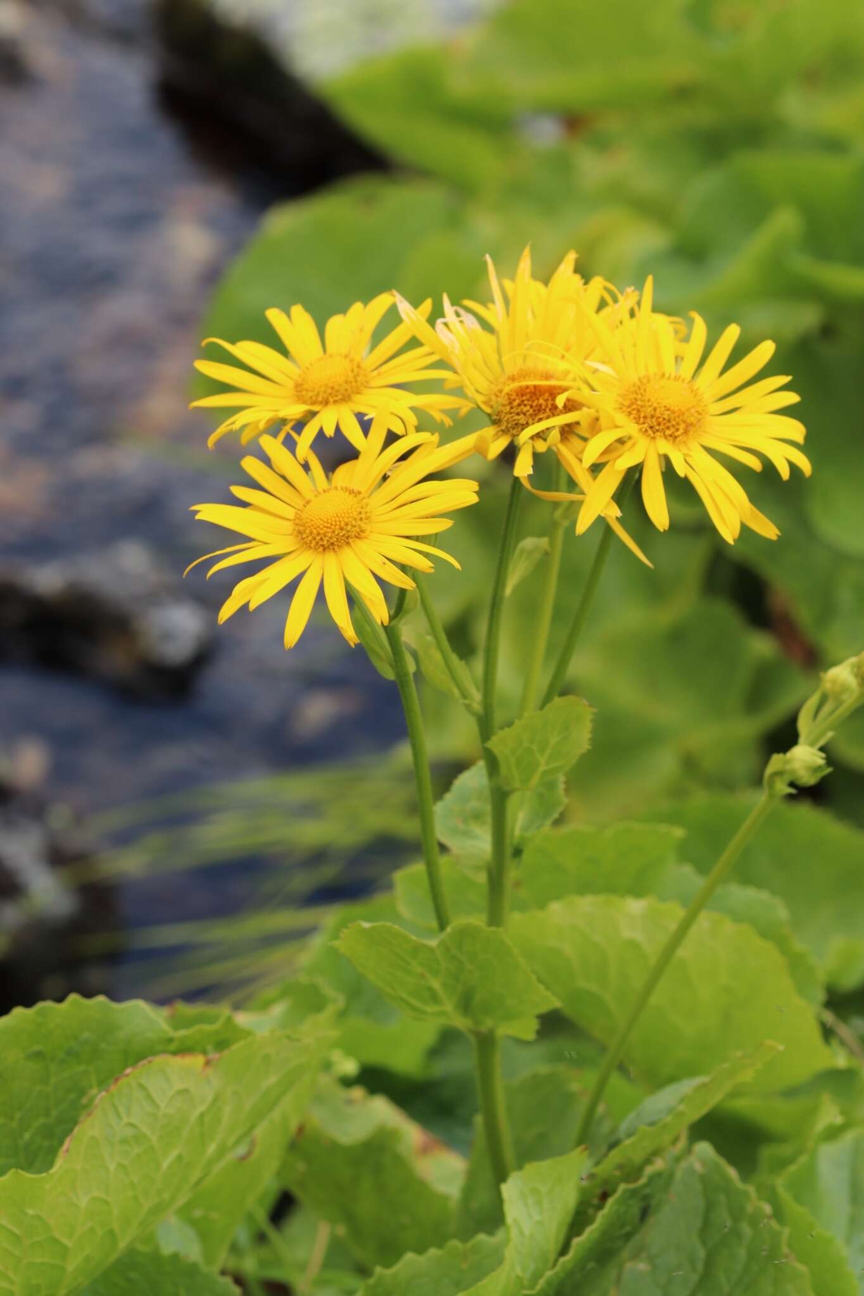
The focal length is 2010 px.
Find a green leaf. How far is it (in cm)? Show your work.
Location: (687, 996)
Edges: (511, 922), (829, 1051)
Span in pixels = sqrt((829 - 511)^2 + (1051 - 922)^2) = 343 px
Physical span ≈ 8.1 cm
Depth = focal length * physical span / span in pixels = 2010 * 8.1 / 343 = 47.5 cm
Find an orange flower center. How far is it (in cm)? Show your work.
Location: (528, 399)
Edges: (490, 411), (569, 386)
Span in pixels = sqrt((569 - 490)^2 + (411 - 386)^2) = 83 px
Physical span ≈ 1.5 cm
Depth = focal length * physical span / span in pixels = 2010 * 1.5 / 83 = 36.3 cm
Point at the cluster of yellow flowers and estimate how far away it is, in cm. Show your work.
Location: (530, 405)
Edges: (199, 508), (784, 379)
Span in pixels = sqrt((784 - 199)^2 + (508 - 379)^2) = 599 px
Physical span ≈ 11.0 cm
Depth = focal length * physical span / span in pixels = 2010 * 11.0 / 599 = 36.9 cm
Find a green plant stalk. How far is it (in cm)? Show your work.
Location: (670, 954)
Edges: (576, 1143), (766, 791)
Span in pixels = sqrt((766 - 576)^2 + (1143 - 791)^2) = 400 px
Physical span ≈ 7.9 cm
Depth = focal length * physical span / span in pixels = 2010 * 7.9 / 400 = 39.7 cm
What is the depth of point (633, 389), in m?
0.364
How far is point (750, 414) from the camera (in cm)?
37.4
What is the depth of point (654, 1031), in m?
0.484
